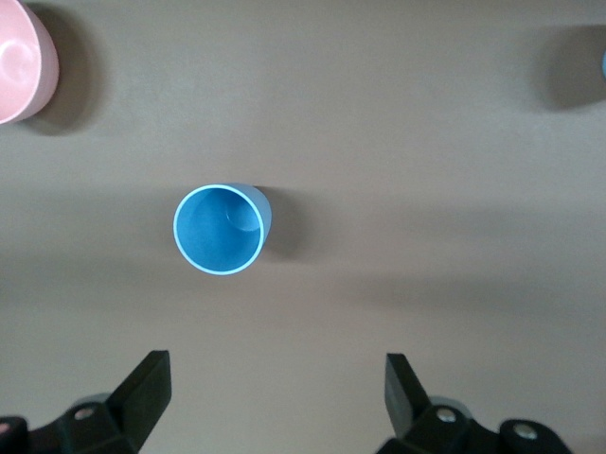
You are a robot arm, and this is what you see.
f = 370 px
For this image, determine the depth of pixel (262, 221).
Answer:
313 mm
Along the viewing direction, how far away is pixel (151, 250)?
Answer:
435 mm
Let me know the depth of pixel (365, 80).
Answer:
373 mm
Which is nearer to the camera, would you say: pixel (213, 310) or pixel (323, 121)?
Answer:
pixel (323, 121)
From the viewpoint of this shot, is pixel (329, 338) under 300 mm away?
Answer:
nope
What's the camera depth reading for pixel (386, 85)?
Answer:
372 mm
